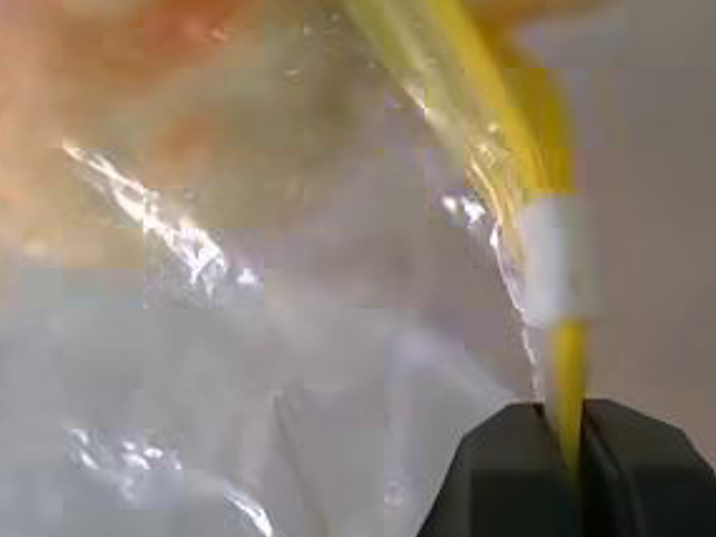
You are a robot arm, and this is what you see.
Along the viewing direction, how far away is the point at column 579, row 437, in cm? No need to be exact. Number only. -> 8
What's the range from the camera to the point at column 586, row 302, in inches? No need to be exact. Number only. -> 3
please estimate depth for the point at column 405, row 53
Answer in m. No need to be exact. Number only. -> 0.10
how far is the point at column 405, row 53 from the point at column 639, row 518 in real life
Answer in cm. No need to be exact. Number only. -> 5
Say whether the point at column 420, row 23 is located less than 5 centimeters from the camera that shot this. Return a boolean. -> false
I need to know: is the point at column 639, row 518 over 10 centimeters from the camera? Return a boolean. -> false
